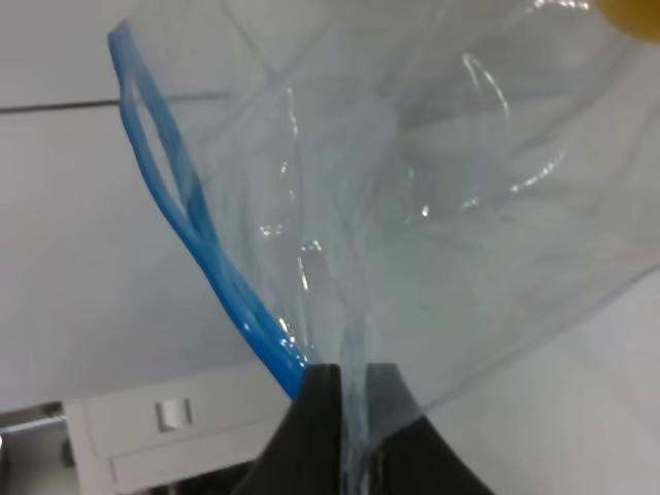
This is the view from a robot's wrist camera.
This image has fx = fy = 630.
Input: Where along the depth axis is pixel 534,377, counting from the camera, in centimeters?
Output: 29.2 centimeters
